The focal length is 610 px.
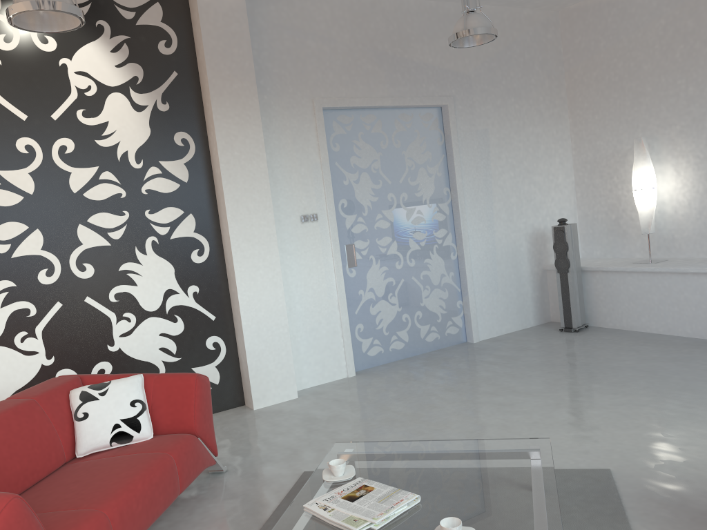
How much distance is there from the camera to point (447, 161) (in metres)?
6.34

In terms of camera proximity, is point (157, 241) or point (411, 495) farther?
point (157, 241)

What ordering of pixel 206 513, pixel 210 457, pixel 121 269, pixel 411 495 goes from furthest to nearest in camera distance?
pixel 121 269
pixel 210 457
pixel 206 513
pixel 411 495

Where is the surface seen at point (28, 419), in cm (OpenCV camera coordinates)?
(-165, 78, 311)

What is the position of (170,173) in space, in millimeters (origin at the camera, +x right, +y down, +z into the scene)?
(-1446, -724, 4846)

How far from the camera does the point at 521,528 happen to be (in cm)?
220

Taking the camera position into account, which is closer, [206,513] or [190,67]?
[206,513]

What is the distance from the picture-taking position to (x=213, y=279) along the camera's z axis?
16.5 ft

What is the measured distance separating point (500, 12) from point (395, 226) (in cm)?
267

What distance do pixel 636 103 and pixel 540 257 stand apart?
6.14ft

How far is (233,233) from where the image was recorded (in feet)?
16.1

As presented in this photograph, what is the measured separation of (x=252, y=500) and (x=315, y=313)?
232cm

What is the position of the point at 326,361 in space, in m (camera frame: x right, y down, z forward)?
(-0.25, 0.88, 5.55)

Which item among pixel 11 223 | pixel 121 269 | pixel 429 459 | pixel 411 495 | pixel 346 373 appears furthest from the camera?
pixel 346 373

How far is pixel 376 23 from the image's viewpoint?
19.0 ft

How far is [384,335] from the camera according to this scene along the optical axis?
19.6ft

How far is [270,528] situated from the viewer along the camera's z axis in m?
3.01

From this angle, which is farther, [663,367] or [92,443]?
[663,367]

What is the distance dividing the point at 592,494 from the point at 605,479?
0.18 meters

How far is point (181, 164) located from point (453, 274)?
299 centimetres

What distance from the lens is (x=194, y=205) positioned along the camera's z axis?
4942mm

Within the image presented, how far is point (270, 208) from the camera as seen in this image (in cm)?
506

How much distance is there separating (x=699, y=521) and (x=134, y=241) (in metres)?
4.01
